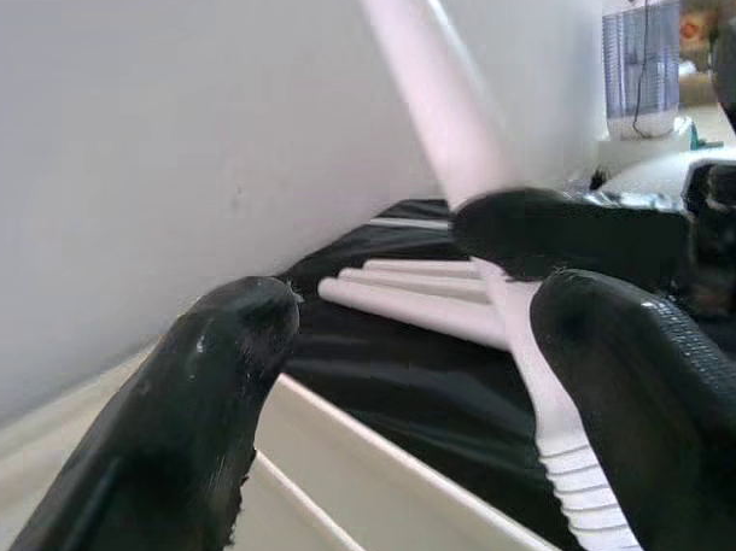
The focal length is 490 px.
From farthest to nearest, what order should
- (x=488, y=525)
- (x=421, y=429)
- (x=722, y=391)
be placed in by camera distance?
1. (x=421, y=429)
2. (x=488, y=525)
3. (x=722, y=391)

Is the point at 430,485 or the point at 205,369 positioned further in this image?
the point at 430,485

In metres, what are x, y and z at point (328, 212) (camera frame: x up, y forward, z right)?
(0.101, 0.782, -0.064)

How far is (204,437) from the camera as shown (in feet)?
0.206

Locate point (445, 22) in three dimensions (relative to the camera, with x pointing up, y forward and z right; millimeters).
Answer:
(121, 230, 37)

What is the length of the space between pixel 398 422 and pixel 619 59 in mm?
942

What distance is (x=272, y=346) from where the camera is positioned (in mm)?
88

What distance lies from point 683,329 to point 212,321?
69 millimetres

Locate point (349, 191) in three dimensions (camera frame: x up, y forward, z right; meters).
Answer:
(0.139, 0.800, -0.031)

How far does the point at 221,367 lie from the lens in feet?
0.226

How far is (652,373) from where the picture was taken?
66 mm

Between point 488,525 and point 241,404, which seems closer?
point 241,404

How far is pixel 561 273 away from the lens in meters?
0.100

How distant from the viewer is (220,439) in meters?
0.066

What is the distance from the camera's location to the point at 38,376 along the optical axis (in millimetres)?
481

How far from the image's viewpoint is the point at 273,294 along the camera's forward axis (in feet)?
0.303

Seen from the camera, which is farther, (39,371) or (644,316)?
(39,371)

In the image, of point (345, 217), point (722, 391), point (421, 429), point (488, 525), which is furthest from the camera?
point (345, 217)

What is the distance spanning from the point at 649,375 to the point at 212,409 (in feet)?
0.196

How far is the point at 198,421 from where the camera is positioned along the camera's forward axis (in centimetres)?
6.2

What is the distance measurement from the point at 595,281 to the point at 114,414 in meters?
0.080

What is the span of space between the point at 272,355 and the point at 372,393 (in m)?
0.338
